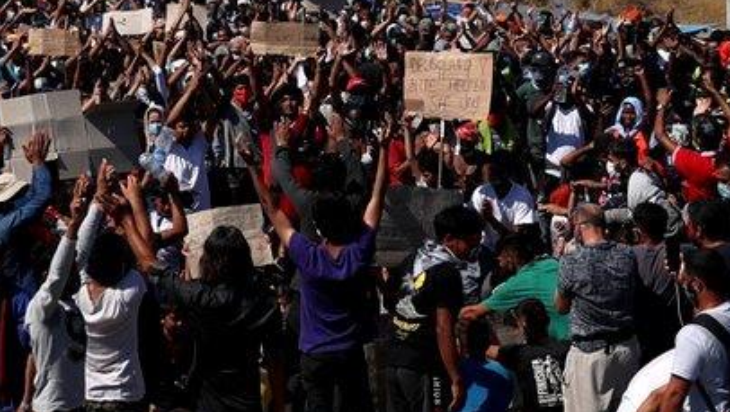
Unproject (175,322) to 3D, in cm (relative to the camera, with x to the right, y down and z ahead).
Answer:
(-85, 52, 770)

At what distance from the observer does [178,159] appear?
11.4m

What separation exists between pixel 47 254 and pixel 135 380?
1.08 m

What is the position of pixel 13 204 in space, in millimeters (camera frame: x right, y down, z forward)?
(-1701, -10, 8317)

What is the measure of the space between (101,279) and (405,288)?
1557mm

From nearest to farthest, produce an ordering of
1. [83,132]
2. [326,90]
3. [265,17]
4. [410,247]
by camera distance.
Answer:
[410,247], [83,132], [326,90], [265,17]

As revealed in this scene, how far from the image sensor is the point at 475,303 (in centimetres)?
870

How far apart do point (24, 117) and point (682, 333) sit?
214 inches

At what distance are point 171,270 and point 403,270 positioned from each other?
1.40 meters

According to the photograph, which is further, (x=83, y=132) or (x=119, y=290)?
(x=83, y=132)

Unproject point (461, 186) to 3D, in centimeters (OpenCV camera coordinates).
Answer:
(62, -13, 1097)

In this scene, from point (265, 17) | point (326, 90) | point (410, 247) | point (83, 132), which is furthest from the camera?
point (265, 17)

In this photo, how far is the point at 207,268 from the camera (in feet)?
24.4

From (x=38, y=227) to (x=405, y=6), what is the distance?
1435 cm

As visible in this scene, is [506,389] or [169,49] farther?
[169,49]

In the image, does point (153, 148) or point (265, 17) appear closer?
point (153, 148)

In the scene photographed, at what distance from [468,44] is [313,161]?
7.80 m

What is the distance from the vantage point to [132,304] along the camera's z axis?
7.23 meters

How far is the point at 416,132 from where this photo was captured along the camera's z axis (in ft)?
40.9

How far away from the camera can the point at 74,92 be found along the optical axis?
10946 mm

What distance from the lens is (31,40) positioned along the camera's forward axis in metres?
16.4

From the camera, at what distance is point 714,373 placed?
6.58m

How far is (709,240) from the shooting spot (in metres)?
7.39
